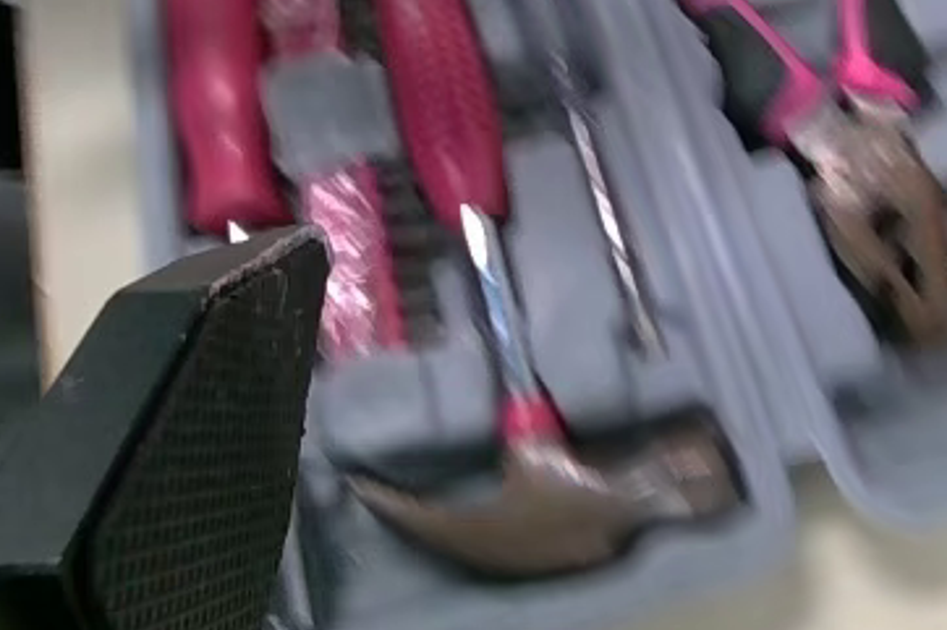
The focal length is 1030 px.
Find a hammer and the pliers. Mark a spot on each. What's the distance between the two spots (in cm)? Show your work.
Hammer: at (566, 513), depth ≈ 19.9 cm
Pliers: at (838, 118), depth ≈ 23.3 cm
Offset in the image plane ≈ 9.9 cm
Depth offset = 23.3 - 19.9 = 3.4 cm
Distance = √(offset in the image plane² + depth offset²) = √(9.9² + 3.4²) = 10.5 cm
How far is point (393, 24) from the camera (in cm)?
25.2
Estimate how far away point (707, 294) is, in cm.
21.3
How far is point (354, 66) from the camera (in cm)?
25.2
